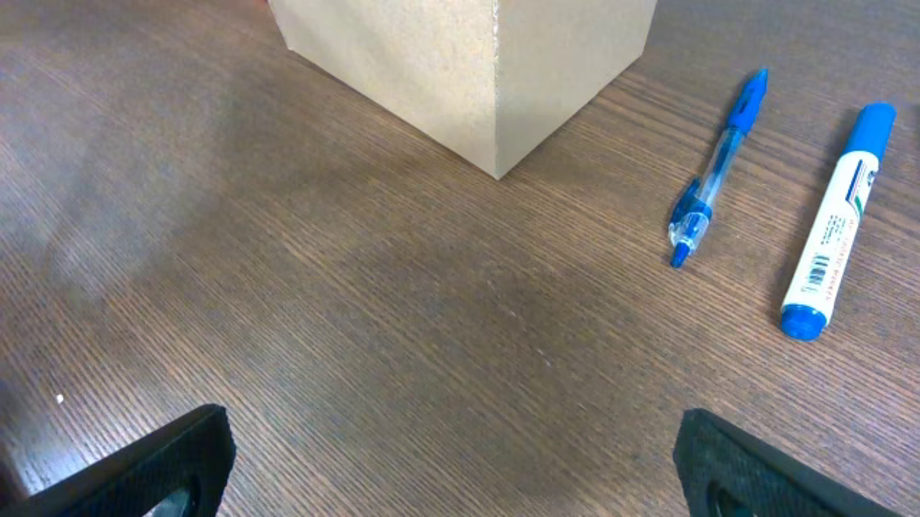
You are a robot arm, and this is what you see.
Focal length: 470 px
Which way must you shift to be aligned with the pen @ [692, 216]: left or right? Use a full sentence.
Measured against the claw, the pen @ [692, 216] lies right.
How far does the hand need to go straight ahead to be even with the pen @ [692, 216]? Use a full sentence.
Measured along the approach axis, the fingertips are short of the pen @ [692, 216] by 13.0 centimeters.
